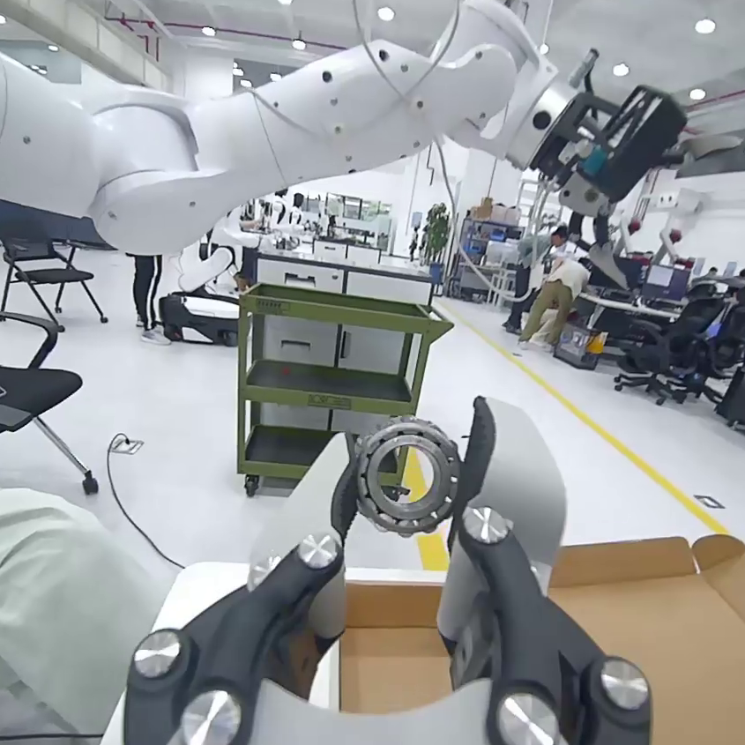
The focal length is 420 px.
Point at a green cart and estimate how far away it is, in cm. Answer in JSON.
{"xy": [349, 360], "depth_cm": 171.9}
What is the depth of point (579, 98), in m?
0.319
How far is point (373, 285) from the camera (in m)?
1.614
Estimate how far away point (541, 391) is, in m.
3.284
